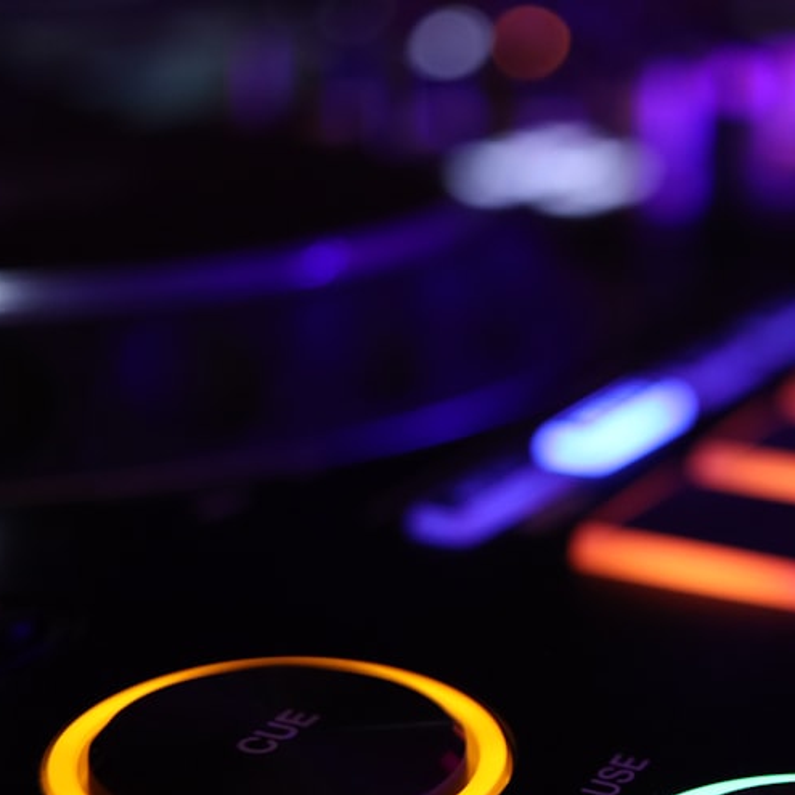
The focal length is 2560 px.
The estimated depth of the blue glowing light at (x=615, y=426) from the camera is 24.4 centimeters.
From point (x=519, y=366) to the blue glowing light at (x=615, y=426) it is 2.4 centimeters.
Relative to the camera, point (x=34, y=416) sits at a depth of 22.3 centimeters.
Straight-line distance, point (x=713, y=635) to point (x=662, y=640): 0.4 centimeters.
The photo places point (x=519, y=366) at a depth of 26.4 centimeters.
